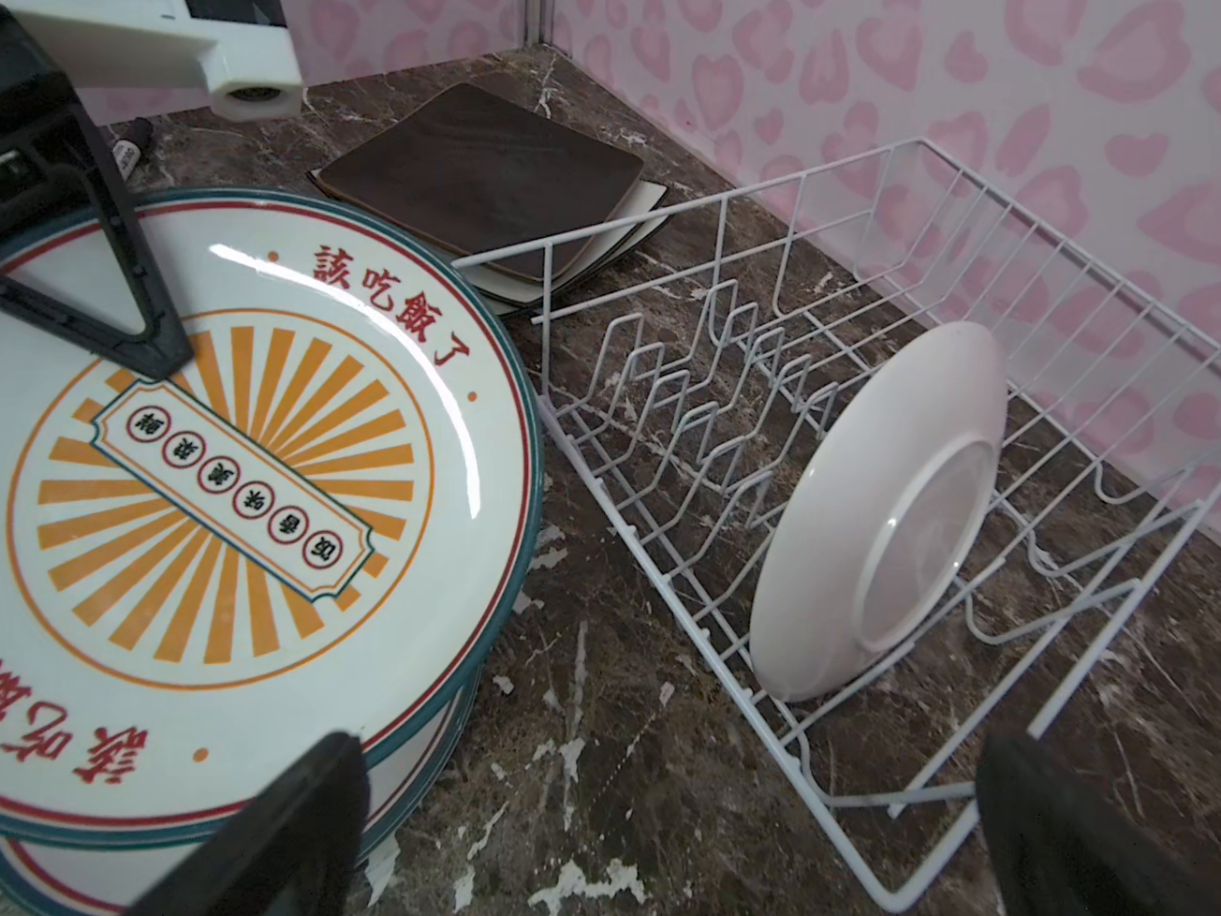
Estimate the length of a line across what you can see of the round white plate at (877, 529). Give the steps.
Real size ≈ 18.5 cm
Edges: (780, 699), (987, 331)
Size in pixels = √((987 - 780)² + (699 - 331)²) = 422 px
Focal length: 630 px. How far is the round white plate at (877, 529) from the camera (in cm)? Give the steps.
Distance = focal length · real size / size in pixels = 630 · 18.5 / 422 = 27.6 cm
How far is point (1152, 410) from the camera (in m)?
0.516
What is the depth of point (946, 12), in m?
0.510
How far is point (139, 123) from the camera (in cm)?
52.9
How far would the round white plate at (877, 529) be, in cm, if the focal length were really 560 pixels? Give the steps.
Distance = focal length · real size / size in pixels = 560 · 18.5 / 422 = 24.5 cm
